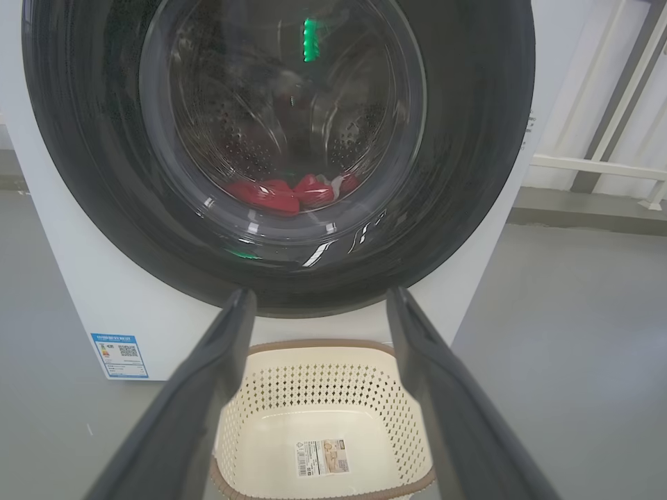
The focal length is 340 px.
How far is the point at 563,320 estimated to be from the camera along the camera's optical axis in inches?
36.65

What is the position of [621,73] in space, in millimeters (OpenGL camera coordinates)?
(992, 610, -1173)

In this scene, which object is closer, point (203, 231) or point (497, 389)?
point (203, 231)

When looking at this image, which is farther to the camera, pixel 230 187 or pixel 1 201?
pixel 1 201

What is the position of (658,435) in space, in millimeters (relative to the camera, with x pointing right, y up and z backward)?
(678, -385, -673)

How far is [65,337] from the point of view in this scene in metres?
0.570

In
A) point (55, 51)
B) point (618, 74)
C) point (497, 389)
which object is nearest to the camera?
point (55, 51)

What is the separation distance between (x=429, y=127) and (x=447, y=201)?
0.280ft

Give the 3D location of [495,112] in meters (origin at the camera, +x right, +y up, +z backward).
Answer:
(0.160, 0.136, -0.343)

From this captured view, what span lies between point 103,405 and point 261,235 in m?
0.373

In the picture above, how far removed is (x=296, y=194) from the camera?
1.540ft

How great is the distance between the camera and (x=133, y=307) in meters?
0.464

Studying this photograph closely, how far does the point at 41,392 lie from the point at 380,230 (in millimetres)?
575

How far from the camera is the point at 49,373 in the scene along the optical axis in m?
0.513

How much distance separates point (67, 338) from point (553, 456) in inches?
35.27

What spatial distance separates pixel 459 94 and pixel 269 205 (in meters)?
0.258

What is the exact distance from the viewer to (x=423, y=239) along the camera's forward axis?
1.401 ft

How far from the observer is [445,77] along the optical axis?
0.350 metres

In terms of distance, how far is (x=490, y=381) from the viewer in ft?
2.303

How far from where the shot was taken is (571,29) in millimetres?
318

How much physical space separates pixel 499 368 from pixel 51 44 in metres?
0.877

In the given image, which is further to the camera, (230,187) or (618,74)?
(618,74)

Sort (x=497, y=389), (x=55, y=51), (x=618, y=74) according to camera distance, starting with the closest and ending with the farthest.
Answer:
(x=55, y=51) < (x=497, y=389) < (x=618, y=74)
